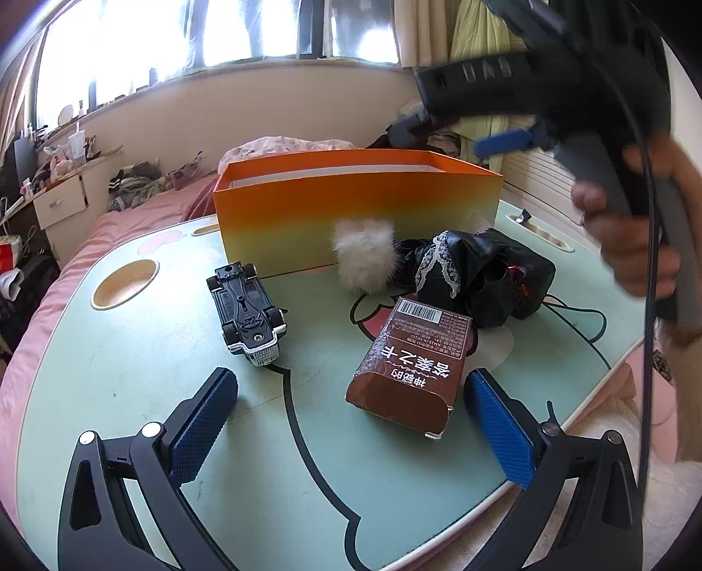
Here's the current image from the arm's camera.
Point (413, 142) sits 14.5 cm from the camera.
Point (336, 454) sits 9.0 cm from the camera.
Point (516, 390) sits 11.0 cm from the camera.
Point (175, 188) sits 102.8 cm from the camera.
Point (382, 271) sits 15.8 cm from the camera.
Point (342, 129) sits 123.4 cm from the camera.
